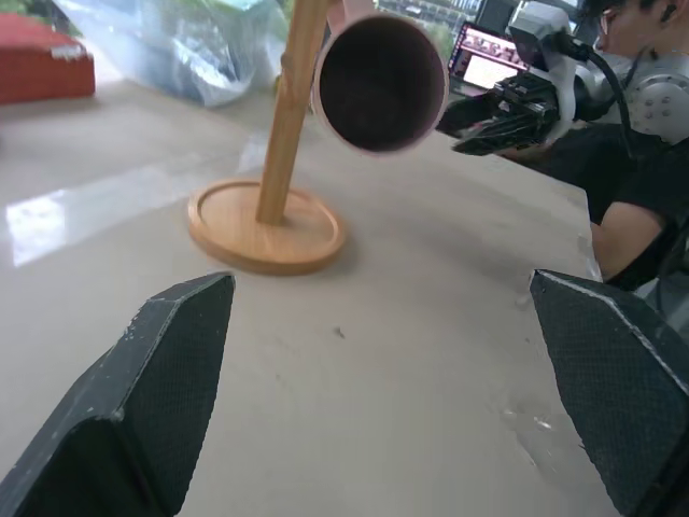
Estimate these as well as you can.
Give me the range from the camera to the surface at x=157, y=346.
2.5 inches
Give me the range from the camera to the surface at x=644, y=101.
13.9 inches
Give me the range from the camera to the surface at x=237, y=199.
13.6 inches
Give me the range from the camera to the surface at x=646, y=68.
13.6 inches
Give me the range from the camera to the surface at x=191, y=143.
17.2 inches
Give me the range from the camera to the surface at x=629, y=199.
30.5 inches
